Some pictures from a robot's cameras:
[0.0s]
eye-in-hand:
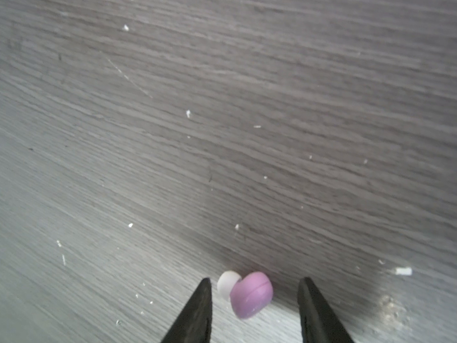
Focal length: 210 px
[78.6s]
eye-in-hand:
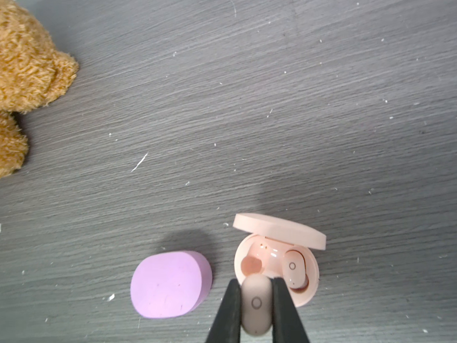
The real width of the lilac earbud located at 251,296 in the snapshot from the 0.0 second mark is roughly 2.0 cm.
